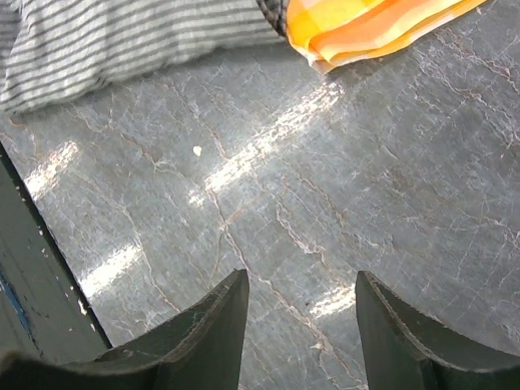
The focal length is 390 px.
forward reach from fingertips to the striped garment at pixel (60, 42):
7.9 inches
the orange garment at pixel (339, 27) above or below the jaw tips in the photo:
above
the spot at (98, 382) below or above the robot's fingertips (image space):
below
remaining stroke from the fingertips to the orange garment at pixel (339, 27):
6.0 inches
